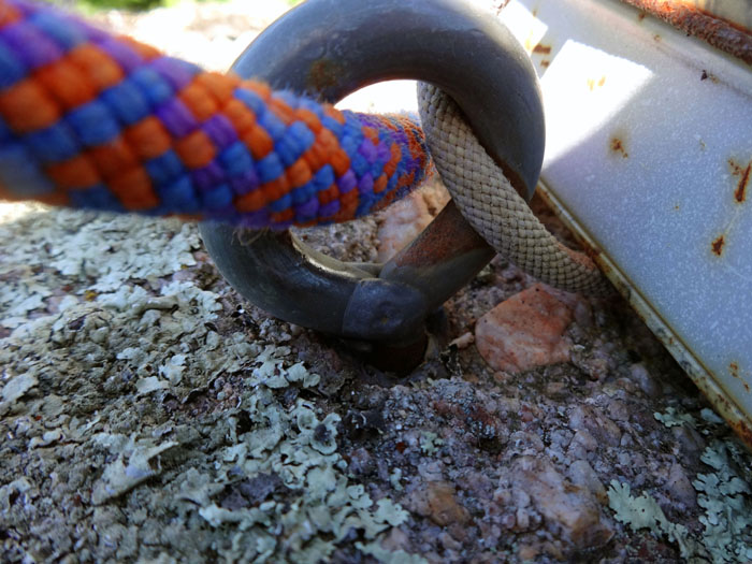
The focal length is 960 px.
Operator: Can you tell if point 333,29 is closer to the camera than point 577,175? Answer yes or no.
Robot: Yes
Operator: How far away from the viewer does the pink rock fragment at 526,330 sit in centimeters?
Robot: 23.4
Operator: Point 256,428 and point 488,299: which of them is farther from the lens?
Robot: point 488,299
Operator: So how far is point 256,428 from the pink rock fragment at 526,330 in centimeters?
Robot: 7.5
